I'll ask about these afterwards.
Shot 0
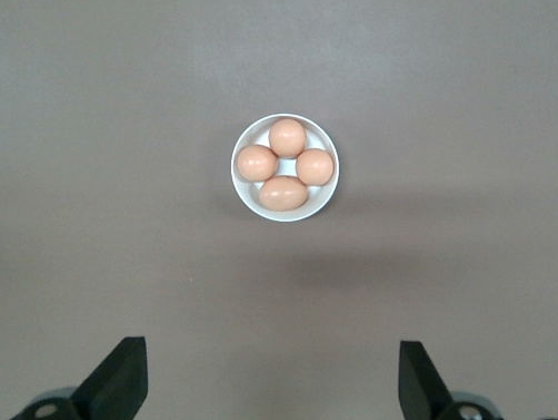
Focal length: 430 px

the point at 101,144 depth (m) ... 0.544
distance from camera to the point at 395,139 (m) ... 0.498
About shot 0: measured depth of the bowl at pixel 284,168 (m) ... 0.507
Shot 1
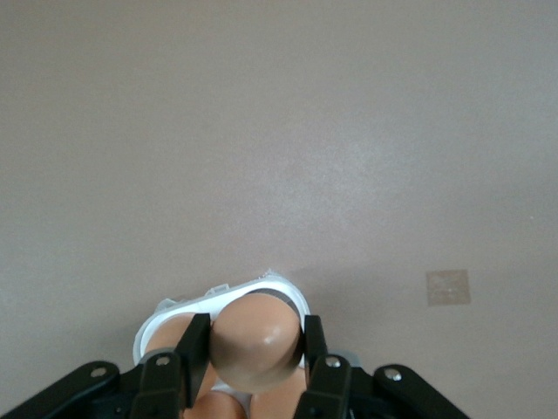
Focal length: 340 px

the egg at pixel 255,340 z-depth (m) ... 0.134
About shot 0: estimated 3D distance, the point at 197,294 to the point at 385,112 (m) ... 0.330
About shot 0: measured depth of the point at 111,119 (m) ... 0.536
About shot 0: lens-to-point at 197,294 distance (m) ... 0.572
